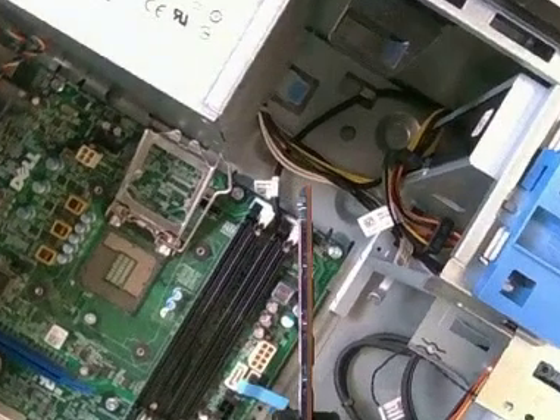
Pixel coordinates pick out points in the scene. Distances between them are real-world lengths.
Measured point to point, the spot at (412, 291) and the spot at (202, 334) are 14 cm apart.
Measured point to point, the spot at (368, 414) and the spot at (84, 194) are 23 cm apart.
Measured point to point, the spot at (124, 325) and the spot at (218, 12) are 21 cm apart.
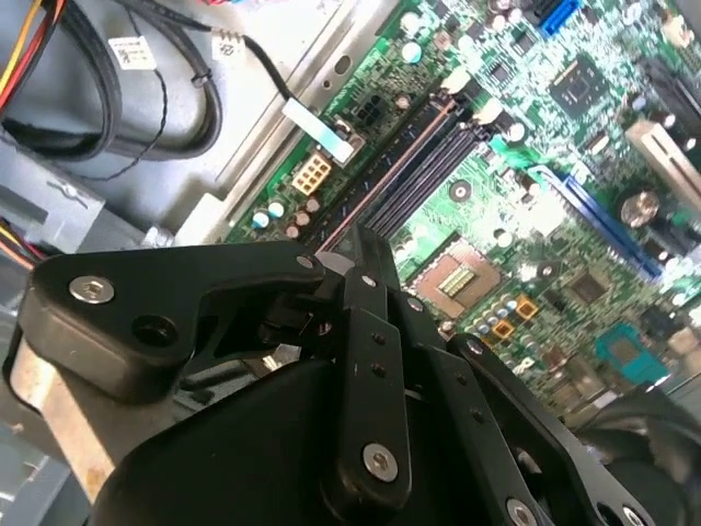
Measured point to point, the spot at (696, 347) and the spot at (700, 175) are 10 cm apart.
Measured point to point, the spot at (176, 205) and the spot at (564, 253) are 22 cm apart.
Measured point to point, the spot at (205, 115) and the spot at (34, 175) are 8 cm apart.
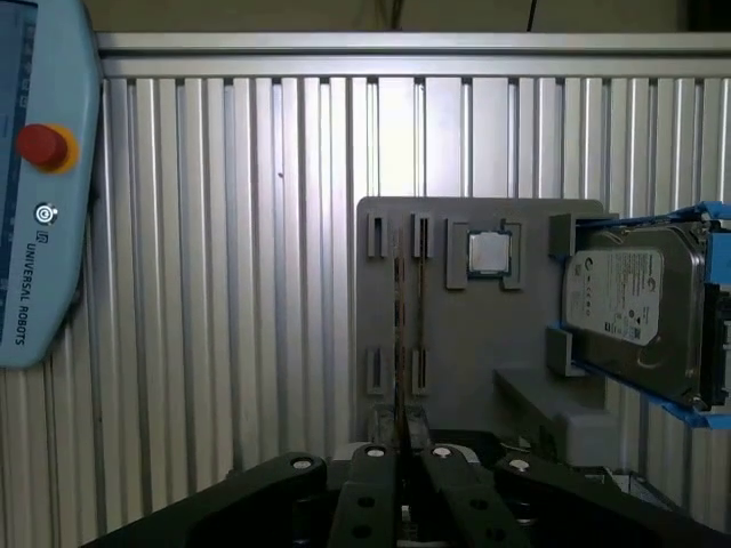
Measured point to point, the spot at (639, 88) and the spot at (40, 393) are 57 cm apart.
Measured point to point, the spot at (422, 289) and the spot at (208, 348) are 19 cm apart.
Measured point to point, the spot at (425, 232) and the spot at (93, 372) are 31 cm apart.
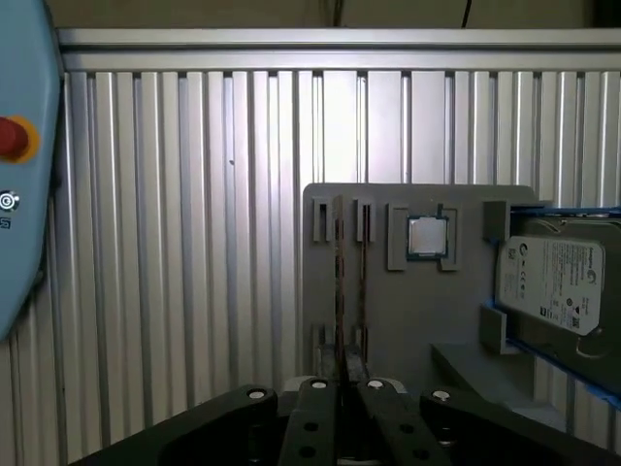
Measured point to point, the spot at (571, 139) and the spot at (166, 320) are 40 cm apart.
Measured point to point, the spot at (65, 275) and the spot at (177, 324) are 11 cm apart.
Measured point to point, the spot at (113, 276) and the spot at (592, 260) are 37 cm apart.
